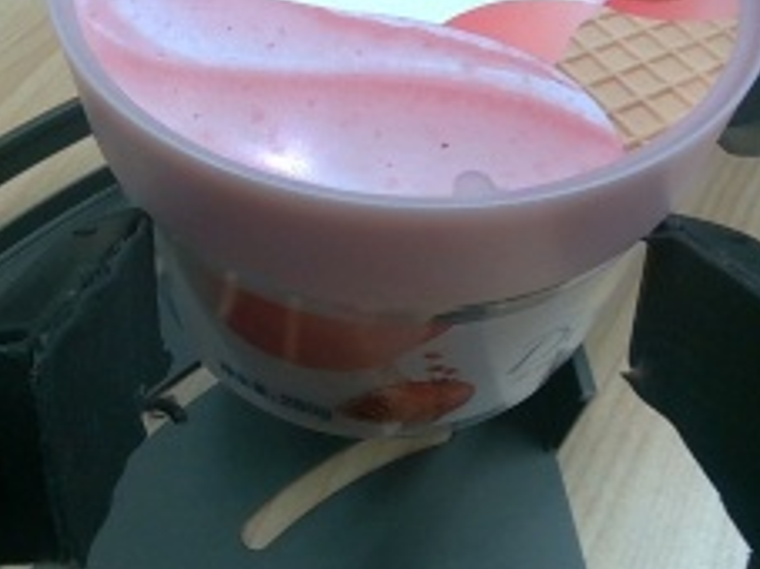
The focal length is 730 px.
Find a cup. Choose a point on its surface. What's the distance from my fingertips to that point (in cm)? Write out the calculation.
Where the fingertips would meet: pixel (393, 283), depth ≈ 11.4 cm
Cup: pixel (416, 38), depth ≈ 7.7 cm
Forward = object depth - fingertip depth = 7.7 - 11.4 = -3.7 cm
Right of the fingertips ≈ -0.1 cm
Down from the fingertips ≈ -2.8 cm
Distance = √(forward² + right² + down²) = √((-3.7)² + (-0.1)² + (-2.8)²) = 4.6 cm
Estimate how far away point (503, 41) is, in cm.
7.7
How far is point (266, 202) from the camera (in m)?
0.07
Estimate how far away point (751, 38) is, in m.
0.08
